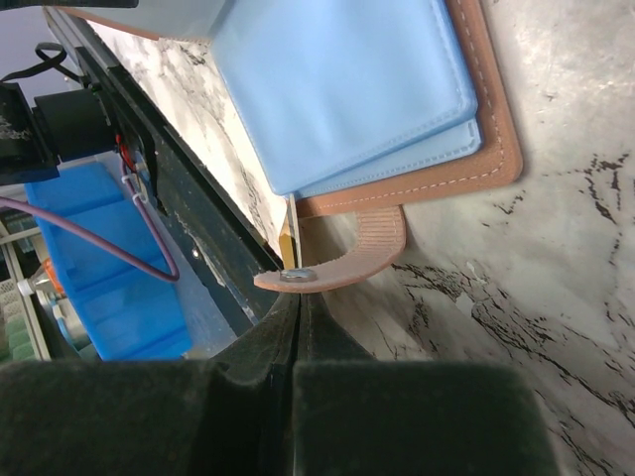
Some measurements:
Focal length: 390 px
From the look of it, the surface at (567,408) is 3.8 inches from the camera.
The surface at (108,77) appears at a camera distance of 14.8 inches.
Measured from the camera, the surface at (28,315) is 78.3 inches away.
From the lens, the surface at (606,61) is about 2.6 inches away.
Going straight from the surface at (567,408) to the surface at (606,61) covers 3.2 inches.
From the lens, the surface at (43,177) is about 14.3 inches away.
The range from the camera to the surface at (515,233) is 3.6 inches.
The camera depth at the surface at (96,322) is 18.4 inches.
